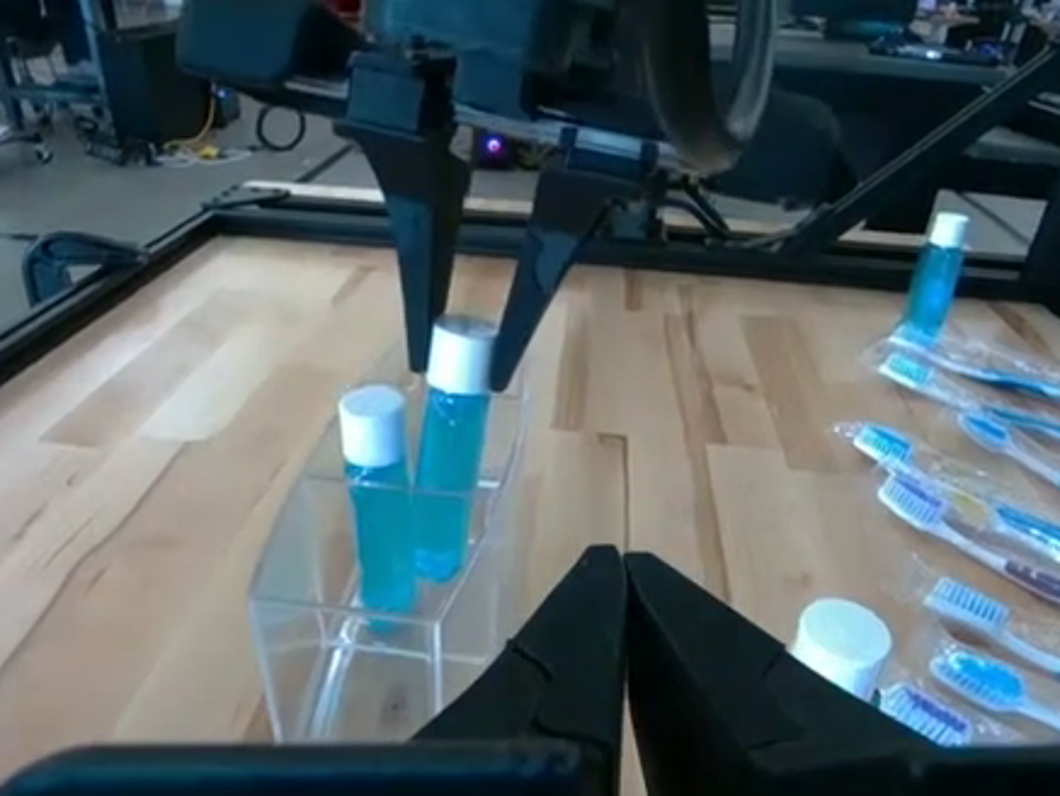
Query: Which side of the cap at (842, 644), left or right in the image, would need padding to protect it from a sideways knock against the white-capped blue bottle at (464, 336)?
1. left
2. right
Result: 1
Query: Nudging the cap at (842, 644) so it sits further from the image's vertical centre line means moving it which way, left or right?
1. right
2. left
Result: 1
